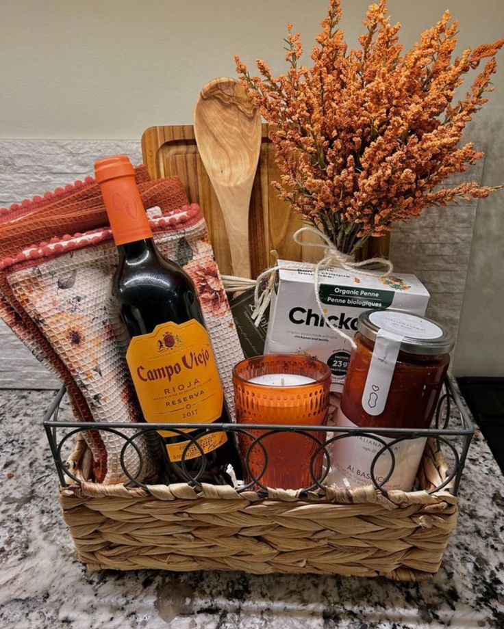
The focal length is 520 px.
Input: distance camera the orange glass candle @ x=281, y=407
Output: The depth is 41.3 cm.
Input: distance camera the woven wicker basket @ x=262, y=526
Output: The depth is 40.5 cm.
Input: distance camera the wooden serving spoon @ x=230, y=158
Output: The depth is 53.0 cm.
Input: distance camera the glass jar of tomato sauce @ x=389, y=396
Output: The depth is 40.3 cm.
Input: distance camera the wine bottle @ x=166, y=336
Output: The depth is 40.7 cm.
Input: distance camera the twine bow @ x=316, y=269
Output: The depth is 47.1 cm.
